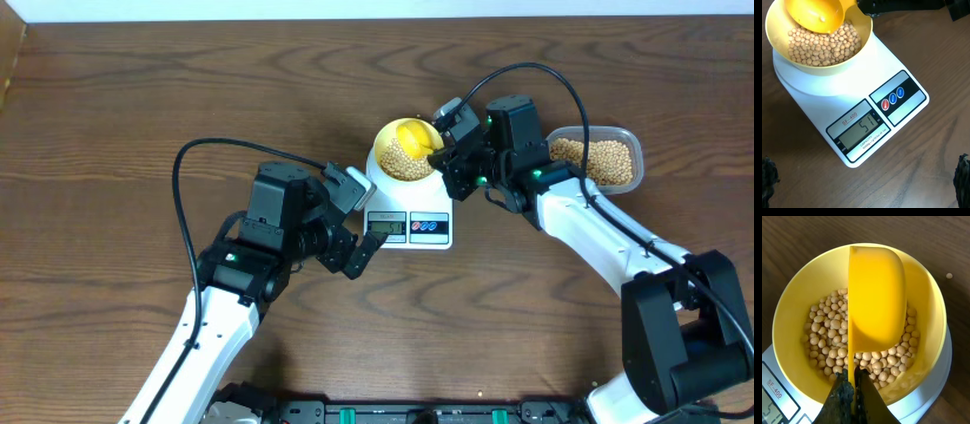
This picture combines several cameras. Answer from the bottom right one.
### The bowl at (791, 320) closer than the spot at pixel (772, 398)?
Yes.

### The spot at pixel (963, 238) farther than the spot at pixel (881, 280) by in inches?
5.6

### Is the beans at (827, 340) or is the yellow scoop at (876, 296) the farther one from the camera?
beans

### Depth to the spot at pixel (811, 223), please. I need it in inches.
11.3

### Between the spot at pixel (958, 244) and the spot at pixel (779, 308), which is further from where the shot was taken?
spot at pixel (958, 244)

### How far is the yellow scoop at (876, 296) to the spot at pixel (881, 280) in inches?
0.3

